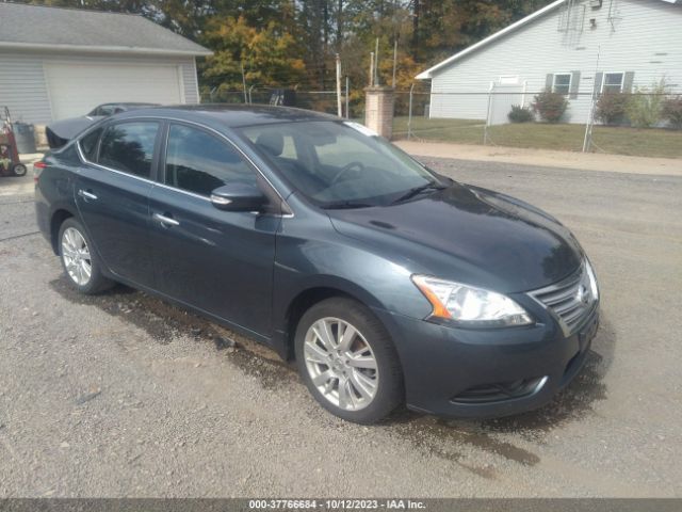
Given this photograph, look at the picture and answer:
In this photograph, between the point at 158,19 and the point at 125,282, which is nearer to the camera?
the point at 125,282

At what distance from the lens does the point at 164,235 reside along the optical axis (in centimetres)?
358

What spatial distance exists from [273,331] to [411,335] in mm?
966

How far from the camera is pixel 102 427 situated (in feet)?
9.43

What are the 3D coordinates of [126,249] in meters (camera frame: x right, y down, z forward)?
(-1.61, -0.05, 3.96)

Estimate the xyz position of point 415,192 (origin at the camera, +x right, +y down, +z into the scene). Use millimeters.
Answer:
(497, -425, 3543)

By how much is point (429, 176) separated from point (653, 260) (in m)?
3.08

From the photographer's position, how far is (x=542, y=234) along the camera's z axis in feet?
10.2

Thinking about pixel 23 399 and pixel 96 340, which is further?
pixel 96 340

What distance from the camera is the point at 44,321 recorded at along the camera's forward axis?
4152 millimetres

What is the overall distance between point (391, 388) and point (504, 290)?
0.75 metres

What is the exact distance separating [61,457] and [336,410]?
55.6 inches

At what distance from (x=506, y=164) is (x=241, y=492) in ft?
40.0

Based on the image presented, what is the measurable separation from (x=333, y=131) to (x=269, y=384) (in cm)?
185

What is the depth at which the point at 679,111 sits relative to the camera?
21.3m

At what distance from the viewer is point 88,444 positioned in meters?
2.73

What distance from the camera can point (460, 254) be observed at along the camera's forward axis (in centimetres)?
267

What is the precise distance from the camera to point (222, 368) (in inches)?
137

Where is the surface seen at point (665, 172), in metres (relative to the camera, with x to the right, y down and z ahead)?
(7.19, -1.85, 11.70)

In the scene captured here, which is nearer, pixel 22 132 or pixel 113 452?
pixel 113 452

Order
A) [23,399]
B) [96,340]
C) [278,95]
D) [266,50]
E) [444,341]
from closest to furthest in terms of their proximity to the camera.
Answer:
1. [444,341]
2. [23,399]
3. [96,340]
4. [278,95]
5. [266,50]

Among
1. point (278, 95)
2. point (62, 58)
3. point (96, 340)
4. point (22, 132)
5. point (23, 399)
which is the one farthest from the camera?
point (278, 95)

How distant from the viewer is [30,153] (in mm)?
14898
